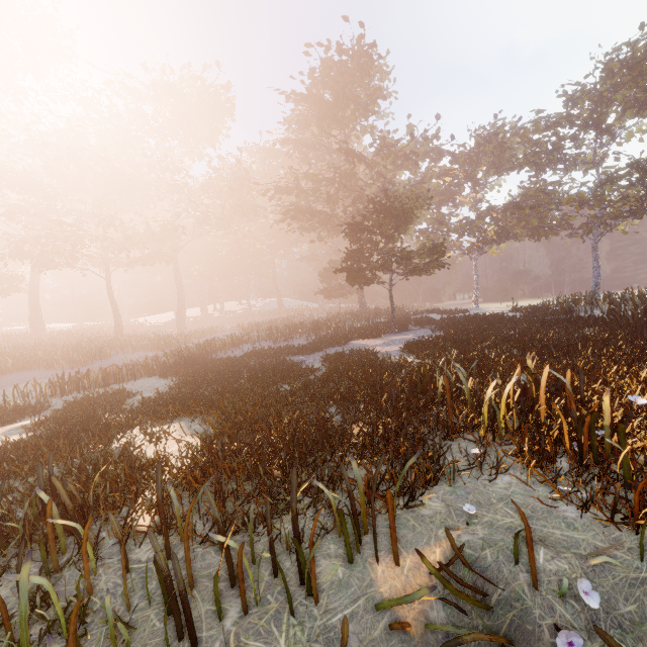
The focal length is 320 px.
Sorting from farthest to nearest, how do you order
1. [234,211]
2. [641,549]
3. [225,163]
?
[225,163], [234,211], [641,549]

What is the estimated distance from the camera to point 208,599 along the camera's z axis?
3.32 metres

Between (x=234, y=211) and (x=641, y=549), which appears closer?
(x=641, y=549)

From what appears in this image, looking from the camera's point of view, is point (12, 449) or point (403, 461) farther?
point (12, 449)

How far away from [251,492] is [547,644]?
3644mm

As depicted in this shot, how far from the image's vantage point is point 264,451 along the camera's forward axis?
6000 mm

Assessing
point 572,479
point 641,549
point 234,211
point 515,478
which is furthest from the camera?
point 234,211

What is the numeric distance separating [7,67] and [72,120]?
6.73 m

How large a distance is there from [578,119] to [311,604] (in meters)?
35.5

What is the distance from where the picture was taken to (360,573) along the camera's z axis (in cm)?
335

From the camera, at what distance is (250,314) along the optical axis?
210ft

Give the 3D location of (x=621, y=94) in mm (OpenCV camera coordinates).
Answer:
(21023, -16169, 22844)

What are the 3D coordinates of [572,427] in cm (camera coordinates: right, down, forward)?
(409, 170, 531)

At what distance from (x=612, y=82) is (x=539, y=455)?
32.6 metres

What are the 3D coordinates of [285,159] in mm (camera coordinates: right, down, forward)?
(-6383, -27660, 54469)

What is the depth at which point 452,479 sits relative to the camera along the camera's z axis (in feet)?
15.6

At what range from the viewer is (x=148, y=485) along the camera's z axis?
5477 mm

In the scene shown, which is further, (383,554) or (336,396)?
(336,396)

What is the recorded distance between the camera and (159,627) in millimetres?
3102

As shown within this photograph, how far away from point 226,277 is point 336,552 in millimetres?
67669

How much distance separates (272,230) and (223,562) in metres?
66.3

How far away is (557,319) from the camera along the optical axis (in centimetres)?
1669

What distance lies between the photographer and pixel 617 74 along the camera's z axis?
22797 mm
